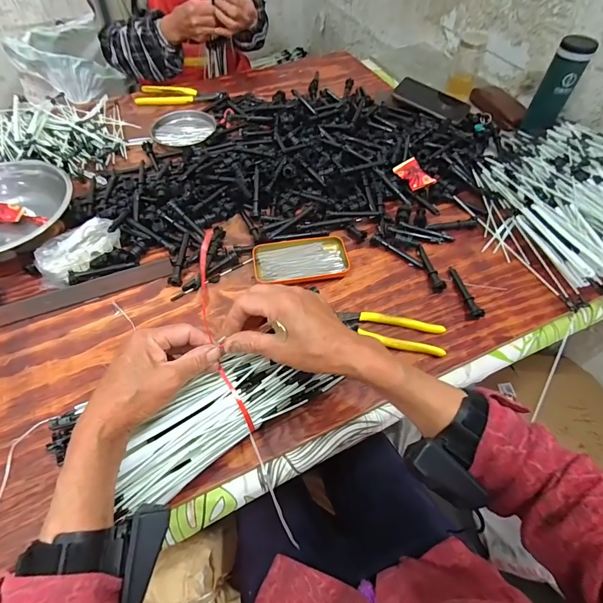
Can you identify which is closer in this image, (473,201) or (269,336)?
(269,336)

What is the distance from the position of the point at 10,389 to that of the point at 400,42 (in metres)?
1.460

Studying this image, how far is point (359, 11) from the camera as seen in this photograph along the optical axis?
1.435 metres

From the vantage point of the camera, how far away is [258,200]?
64.2 centimetres

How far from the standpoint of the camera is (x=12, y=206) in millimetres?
639

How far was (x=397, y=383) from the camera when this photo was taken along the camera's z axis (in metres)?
0.320

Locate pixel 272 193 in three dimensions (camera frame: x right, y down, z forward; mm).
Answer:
(-52, -196, 655)

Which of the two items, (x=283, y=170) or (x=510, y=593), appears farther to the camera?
(x=283, y=170)

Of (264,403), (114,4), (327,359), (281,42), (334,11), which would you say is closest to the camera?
(327,359)

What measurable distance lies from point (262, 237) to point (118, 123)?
510 mm

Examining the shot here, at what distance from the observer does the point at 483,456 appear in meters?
0.306

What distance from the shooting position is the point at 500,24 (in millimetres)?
917

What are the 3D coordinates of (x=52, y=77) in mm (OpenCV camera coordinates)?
(-839, -756, 1224)

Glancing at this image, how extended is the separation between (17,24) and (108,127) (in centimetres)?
111.6

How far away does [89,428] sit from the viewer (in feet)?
0.963

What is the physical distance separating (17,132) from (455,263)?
0.912 metres

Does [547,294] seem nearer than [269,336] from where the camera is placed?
No

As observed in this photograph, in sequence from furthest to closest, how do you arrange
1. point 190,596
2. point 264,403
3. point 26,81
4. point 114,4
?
point 26,81 > point 114,4 > point 190,596 > point 264,403

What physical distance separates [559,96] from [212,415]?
890 millimetres

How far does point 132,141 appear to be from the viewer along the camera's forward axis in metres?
0.761

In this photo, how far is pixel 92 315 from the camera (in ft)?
1.742

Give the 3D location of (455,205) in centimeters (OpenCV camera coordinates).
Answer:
(28.2, -17.5, 66.6)

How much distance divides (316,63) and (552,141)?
68.1 cm
